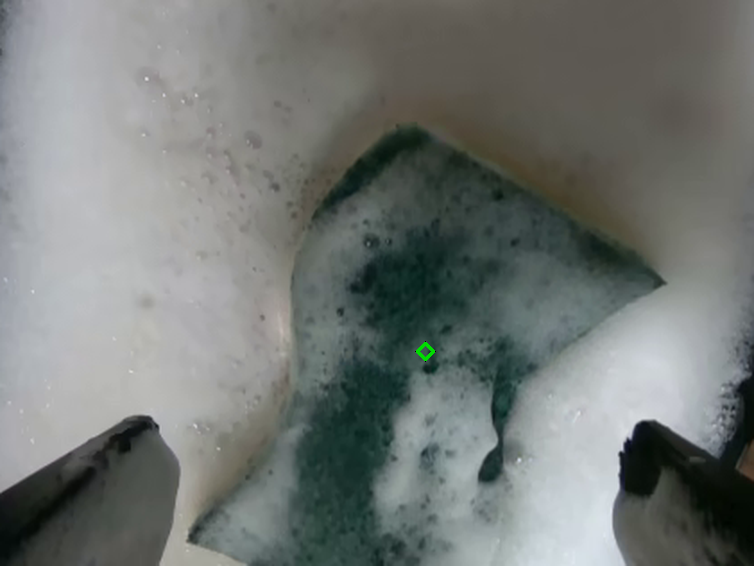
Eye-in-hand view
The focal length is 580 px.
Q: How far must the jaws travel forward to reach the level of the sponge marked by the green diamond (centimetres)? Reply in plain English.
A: Approx. 5 cm.
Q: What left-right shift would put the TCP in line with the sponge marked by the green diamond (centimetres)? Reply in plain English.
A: Roughly 1 cm right.
